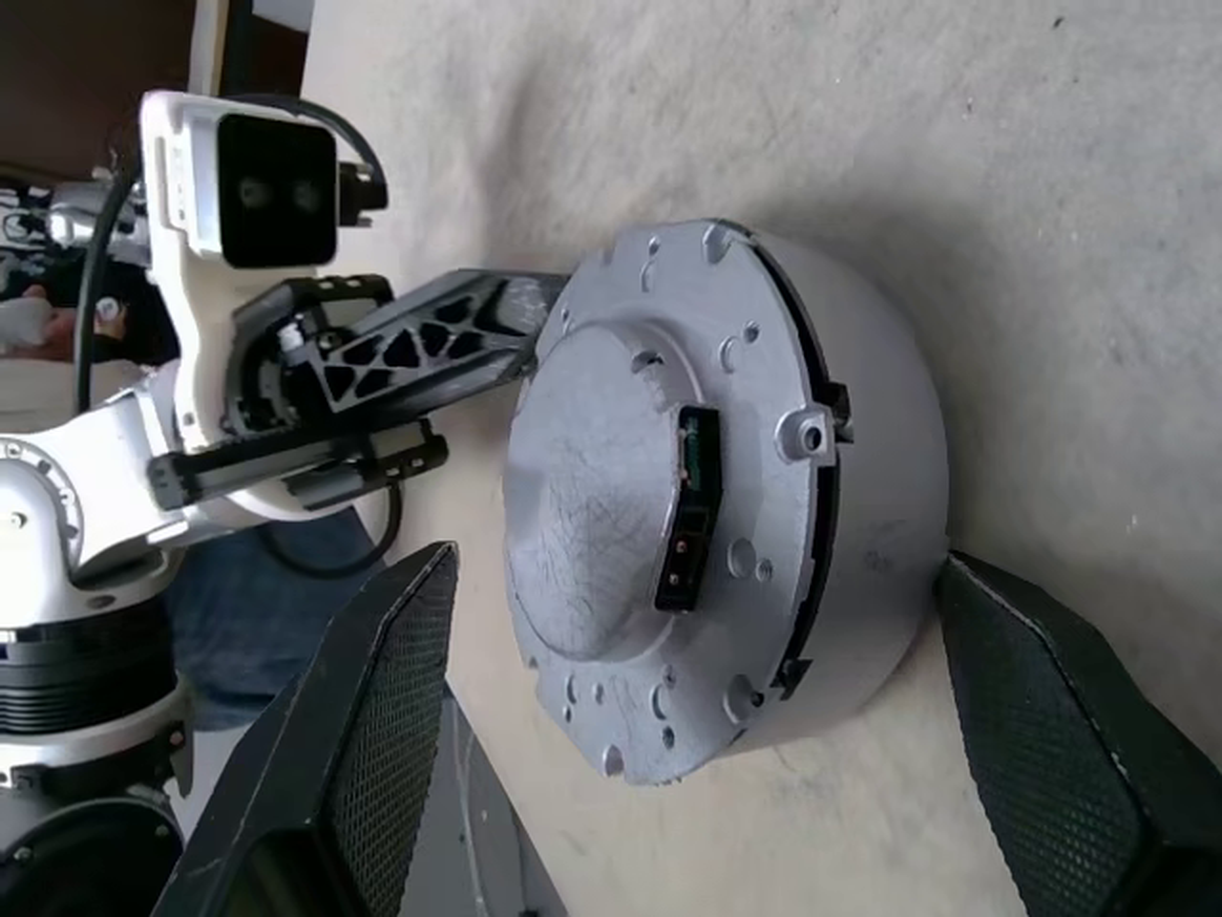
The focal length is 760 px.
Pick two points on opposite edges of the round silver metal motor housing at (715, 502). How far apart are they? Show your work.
Real span: about 6.9 cm
Endpoints: (505, 502), (946, 502)
Apparent span = 946 - 505 = 441 px
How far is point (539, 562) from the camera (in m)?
0.12
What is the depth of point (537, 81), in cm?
23.0
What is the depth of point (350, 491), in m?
0.19
